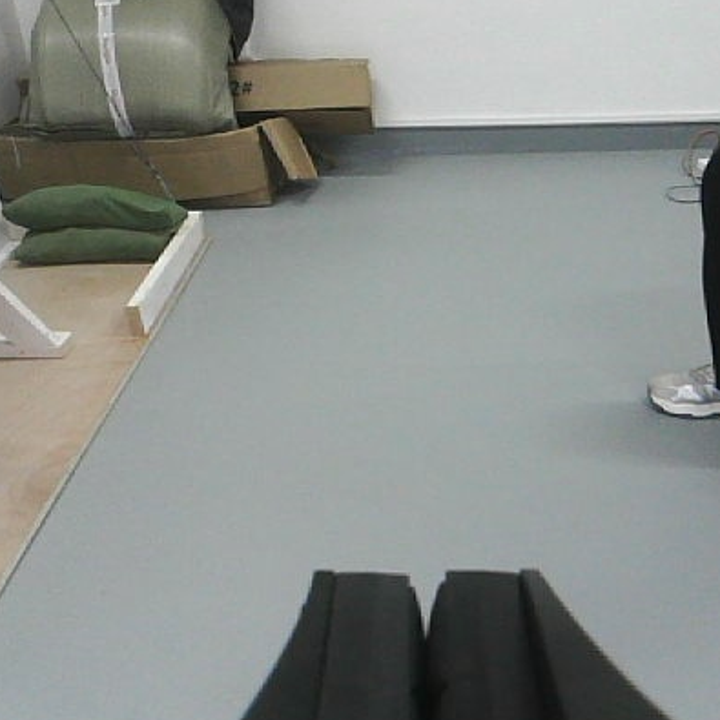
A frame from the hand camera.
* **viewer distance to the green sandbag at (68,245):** 2518 mm
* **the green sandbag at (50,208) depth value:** 2502 mm
